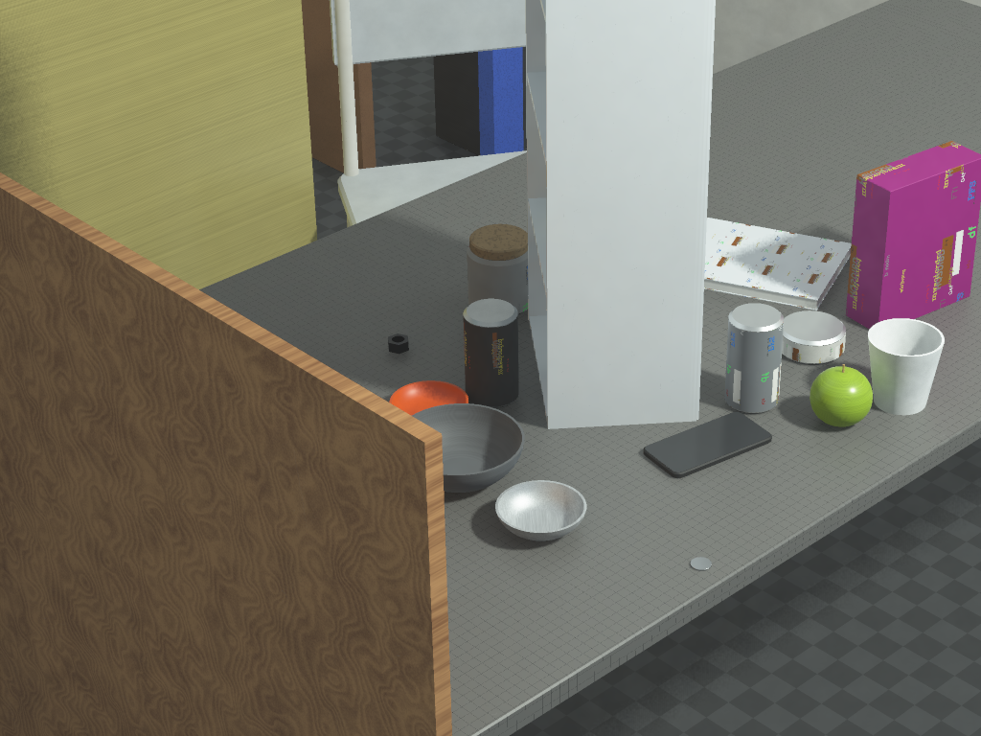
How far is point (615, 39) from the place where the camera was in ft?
7.555

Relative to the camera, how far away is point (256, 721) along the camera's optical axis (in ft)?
7.577

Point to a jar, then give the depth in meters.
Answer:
(498, 264), 2.741 meters

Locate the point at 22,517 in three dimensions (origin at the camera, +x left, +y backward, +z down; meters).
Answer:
(0.570, -2.587, 0.182)

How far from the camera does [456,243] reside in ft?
9.738

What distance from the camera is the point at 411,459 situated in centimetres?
188.0

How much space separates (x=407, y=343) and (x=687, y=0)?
25.47 inches

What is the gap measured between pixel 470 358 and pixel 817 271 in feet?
1.813

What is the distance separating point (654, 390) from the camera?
2.540 metres

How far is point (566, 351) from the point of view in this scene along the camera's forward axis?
2.503 metres

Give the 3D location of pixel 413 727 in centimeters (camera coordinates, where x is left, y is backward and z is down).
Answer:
(7.5, -205.5, 34.8)

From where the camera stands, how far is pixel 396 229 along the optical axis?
3.008 metres

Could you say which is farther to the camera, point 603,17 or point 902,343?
point 902,343

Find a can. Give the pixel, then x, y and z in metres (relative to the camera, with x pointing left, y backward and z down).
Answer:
[754,357], at (-0.315, -2.533, -0.012)

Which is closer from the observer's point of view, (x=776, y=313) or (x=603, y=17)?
(x=603, y=17)

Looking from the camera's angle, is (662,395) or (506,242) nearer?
(662,395)

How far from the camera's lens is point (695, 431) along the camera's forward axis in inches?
99.70

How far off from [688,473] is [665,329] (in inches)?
6.82

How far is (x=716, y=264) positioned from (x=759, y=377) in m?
0.359
